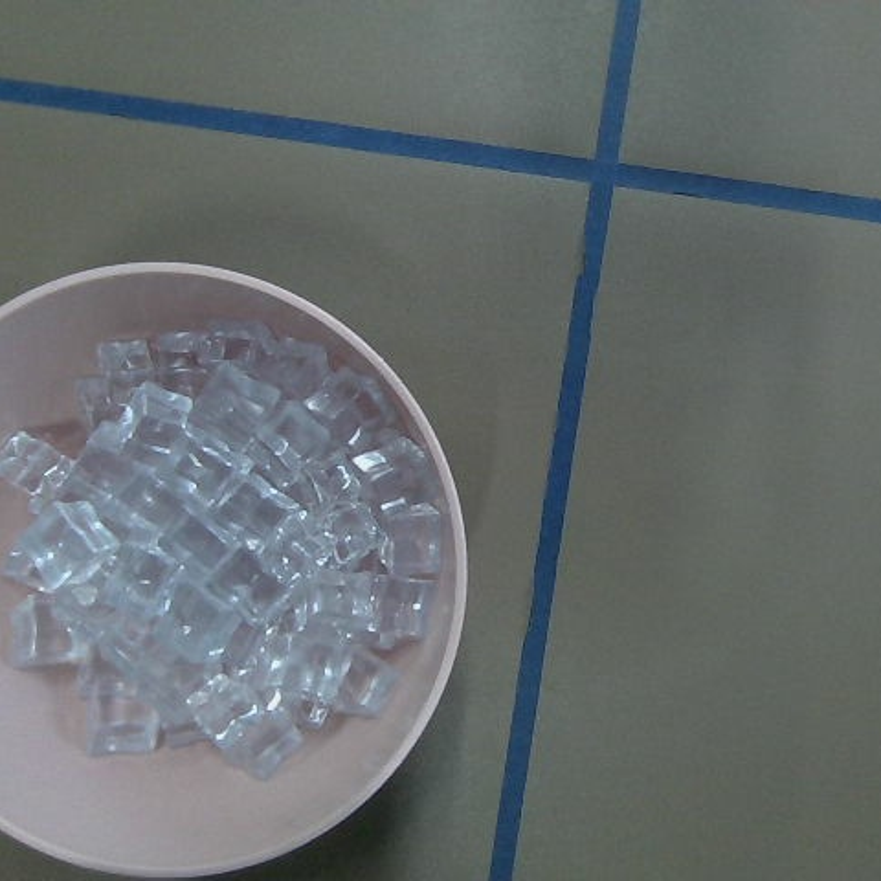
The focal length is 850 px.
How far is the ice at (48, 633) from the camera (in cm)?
32.5
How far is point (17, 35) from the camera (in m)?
0.373
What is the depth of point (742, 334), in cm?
37.1
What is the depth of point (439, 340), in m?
0.372
